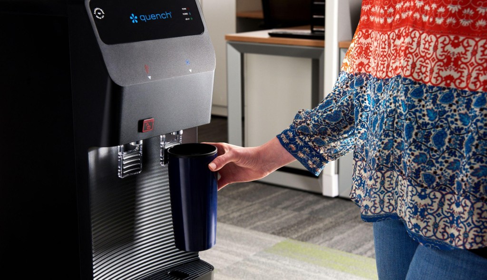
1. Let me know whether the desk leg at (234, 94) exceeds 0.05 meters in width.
yes
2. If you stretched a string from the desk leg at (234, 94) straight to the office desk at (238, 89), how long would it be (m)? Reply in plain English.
Somewhere around 0.03 meters.
